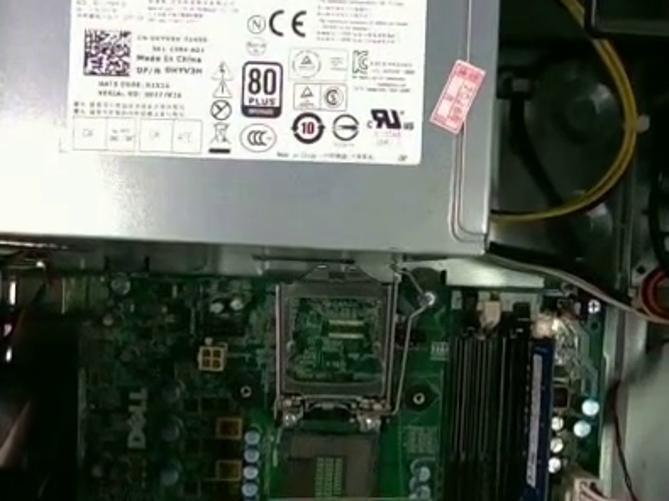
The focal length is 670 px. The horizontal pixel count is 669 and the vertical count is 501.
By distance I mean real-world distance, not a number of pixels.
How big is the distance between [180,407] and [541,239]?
0.18 metres

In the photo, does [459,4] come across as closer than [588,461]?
Yes

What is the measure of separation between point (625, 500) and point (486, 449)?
7.4 cm

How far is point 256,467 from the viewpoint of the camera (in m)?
0.28

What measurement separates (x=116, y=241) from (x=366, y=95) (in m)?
0.06

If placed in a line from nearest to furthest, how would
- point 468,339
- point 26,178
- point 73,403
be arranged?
point 26,178 → point 73,403 → point 468,339

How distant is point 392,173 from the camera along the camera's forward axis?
5.88 inches

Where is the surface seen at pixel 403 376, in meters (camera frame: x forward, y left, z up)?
(0.286, -0.030, -0.054)

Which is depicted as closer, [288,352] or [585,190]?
[288,352]

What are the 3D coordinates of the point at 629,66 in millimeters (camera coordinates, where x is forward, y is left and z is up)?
(306, -131, 81)

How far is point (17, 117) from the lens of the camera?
14.5 centimetres

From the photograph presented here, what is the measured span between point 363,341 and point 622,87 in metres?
0.14

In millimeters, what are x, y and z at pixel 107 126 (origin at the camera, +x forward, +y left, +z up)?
(146, 50, 27)

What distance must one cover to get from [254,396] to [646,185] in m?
0.20

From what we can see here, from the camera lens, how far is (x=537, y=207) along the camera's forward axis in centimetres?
30.5

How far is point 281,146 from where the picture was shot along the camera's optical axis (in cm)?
14.8

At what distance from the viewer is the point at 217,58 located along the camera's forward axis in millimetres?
148

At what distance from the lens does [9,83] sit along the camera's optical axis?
0.14 meters

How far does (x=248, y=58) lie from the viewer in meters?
0.15

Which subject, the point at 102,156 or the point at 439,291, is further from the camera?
the point at 439,291

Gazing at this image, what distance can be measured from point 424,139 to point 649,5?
63 mm

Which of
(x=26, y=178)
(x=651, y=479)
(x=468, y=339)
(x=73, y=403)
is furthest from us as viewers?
(x=651, y=479)

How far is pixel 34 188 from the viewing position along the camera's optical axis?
145mm
